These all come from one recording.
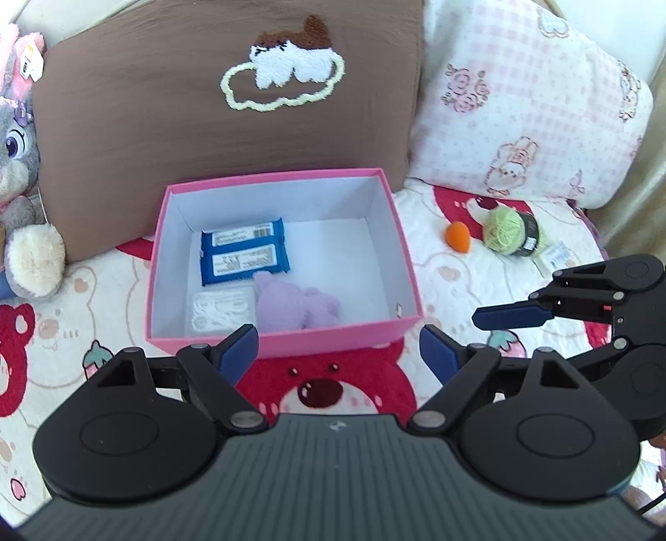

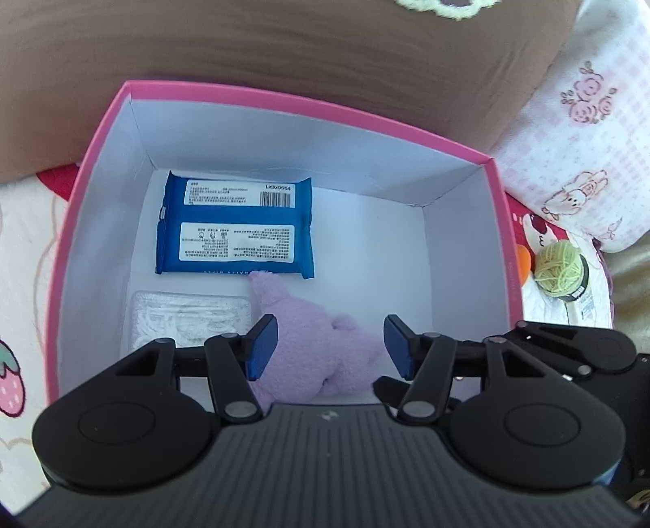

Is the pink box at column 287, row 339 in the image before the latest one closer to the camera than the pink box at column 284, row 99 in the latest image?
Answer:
No.
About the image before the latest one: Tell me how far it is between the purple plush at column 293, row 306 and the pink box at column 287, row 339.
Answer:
~7.5 cm.
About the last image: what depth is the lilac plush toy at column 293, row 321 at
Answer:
~20.6 cm.
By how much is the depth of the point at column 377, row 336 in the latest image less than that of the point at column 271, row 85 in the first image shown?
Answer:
7.8 cm.
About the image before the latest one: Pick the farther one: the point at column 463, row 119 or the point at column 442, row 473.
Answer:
The point at column 463, row 119.
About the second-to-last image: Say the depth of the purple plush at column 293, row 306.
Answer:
~36.8 cm.
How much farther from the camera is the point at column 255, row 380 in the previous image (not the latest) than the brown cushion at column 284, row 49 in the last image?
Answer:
17.9 cm.
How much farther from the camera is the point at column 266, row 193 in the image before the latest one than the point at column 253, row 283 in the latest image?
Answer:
18.3 cm.
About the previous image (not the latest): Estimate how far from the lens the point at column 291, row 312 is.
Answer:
~36.3 cm.
